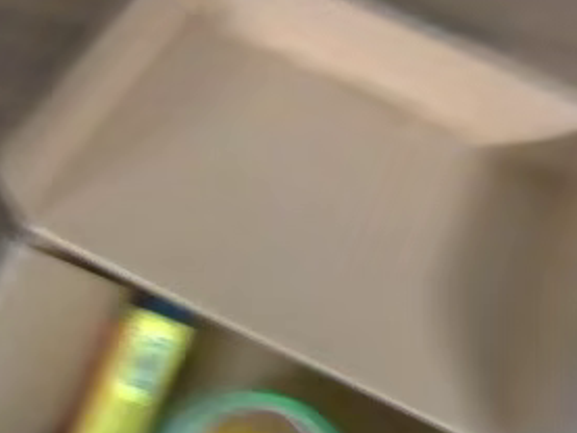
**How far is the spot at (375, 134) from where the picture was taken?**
~30.0 cm

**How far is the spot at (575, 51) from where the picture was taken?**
~36.8 cm

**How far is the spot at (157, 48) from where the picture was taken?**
~30.2 cm

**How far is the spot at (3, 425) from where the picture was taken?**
~29.1 cm

